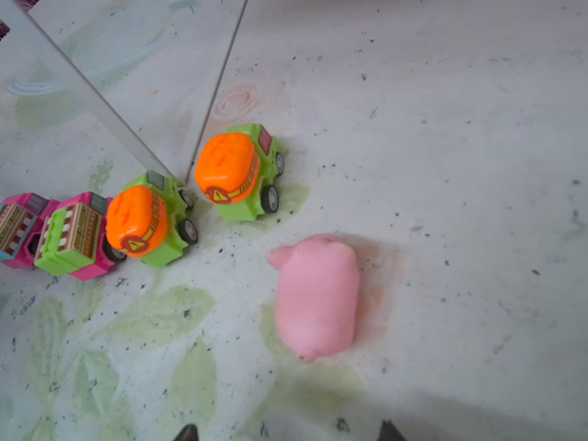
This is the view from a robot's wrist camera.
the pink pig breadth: 3cm.
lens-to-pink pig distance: 11cm.
